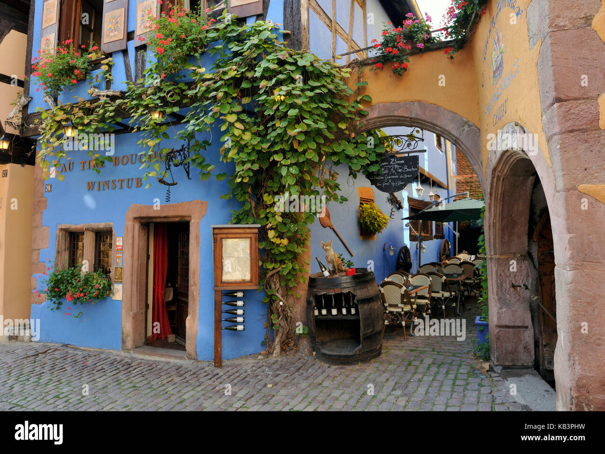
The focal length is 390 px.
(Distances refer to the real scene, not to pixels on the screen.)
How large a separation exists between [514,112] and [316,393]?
3138 millimetres

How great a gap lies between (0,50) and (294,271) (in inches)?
265

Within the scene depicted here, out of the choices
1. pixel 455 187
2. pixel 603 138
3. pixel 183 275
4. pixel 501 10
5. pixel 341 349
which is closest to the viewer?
pixel 603 138

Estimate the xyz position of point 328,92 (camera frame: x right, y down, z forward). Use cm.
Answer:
(31, -161, 471)

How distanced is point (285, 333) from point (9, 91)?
6612 mm

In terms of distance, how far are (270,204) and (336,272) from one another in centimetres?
127

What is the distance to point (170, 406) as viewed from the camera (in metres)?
3.76

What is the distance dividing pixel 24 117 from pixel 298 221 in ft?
17.8

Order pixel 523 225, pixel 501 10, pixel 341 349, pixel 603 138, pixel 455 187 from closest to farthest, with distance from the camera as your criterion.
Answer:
pixel 603 138
pixel 501 10
pixel 523 225
pixel 341 349
pixel 455 187

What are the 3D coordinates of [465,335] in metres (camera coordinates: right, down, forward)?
(2.54, 1.68, 6.13)

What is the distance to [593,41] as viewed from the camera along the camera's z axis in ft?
8.20

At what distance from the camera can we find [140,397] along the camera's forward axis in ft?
13.3

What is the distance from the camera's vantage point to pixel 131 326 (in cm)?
587

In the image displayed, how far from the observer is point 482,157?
14.4 ft

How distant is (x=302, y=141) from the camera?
4.61 m

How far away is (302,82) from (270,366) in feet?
11.3

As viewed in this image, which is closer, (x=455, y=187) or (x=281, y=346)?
(x=281, y=346)

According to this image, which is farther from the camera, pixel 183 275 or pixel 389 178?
pixel 183 275

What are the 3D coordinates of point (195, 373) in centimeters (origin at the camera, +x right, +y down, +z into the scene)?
(-130, 178, 476)

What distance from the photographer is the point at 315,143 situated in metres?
4.68

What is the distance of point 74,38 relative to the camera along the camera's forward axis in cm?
658

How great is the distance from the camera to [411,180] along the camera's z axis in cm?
517
